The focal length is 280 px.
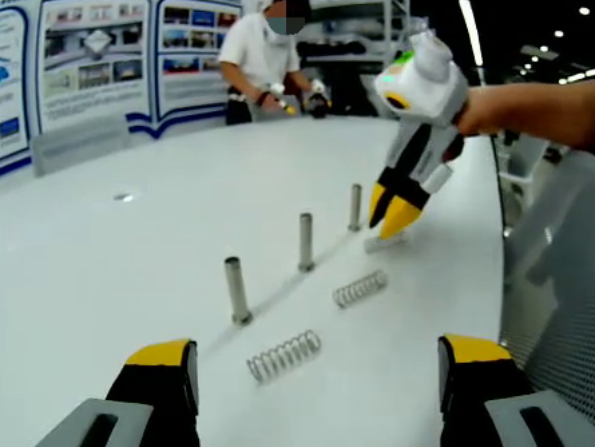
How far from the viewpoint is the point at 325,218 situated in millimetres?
387

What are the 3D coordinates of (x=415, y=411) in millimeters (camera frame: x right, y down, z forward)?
(72, 120, 139)

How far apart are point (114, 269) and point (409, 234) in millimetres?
362

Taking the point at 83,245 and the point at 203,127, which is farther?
the point at 203,127

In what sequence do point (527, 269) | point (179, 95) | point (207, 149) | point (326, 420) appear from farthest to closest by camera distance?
point (179, 95)
point (207, 149)
point (527, 269)
point (326, 420)

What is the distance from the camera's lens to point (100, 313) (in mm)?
209

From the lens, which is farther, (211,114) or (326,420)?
(211,114)

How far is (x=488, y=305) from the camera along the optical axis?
0.706 ft

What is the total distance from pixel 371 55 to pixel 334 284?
2315mm

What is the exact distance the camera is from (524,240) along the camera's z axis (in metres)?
0.279

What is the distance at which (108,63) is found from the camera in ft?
4.981

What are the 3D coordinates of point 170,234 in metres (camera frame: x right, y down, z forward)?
(-0.167, 0.016, 0.347)

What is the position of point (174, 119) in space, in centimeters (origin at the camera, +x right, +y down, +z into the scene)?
(-108.3, -88.7, 219.0)

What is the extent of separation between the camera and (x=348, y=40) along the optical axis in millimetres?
2189

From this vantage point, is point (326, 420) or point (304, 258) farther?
point (304, 258)

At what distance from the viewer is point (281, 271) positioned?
0.283 metres

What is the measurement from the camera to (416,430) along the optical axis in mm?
127

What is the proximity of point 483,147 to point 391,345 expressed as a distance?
111.0cm

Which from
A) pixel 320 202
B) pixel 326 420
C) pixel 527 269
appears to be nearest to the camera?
pixel 326 420

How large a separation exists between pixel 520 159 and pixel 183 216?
1322mm

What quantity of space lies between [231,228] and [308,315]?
18.1cm

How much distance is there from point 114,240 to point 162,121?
2.177m

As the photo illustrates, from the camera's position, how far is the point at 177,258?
0.979 ft
